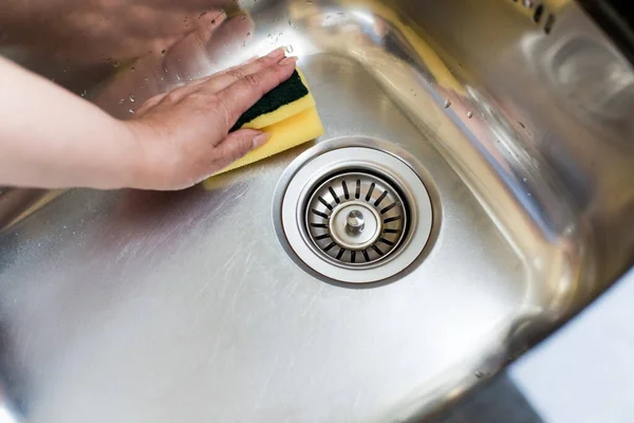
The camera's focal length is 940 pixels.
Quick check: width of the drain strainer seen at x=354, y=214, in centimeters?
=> 11.3 centimeters
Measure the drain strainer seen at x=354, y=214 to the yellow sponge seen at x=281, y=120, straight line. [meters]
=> 0.086 meters
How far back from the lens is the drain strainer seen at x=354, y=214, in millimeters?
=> 685 millimeters
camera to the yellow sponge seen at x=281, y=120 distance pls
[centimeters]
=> 67.6 centimeters
